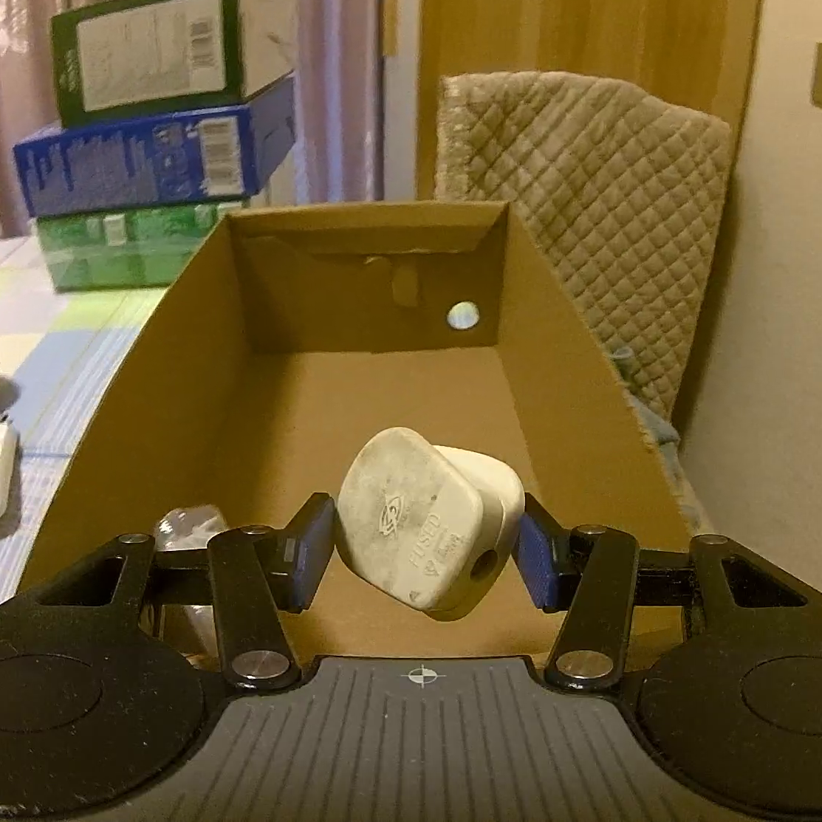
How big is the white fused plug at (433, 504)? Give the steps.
Physical size ≈ 3.8 cm
Edge pixels: (391, 597), (459, 448)
Size in pixels = sqrt((459 - 391)^2 + (597 - 448)^2) = 164 px
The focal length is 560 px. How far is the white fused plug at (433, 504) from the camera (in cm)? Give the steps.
Depth = focal length * physical size / size in pixels = 560 * 3.8 / 164 = 13.0 cm
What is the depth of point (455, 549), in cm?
11.2
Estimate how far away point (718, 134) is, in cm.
64.4
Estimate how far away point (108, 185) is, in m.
0.472
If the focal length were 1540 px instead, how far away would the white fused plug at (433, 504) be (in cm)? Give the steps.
Depth = focal length * physical size / size in pixels = 1540 * 3.8 / 164 = 35.7 cm
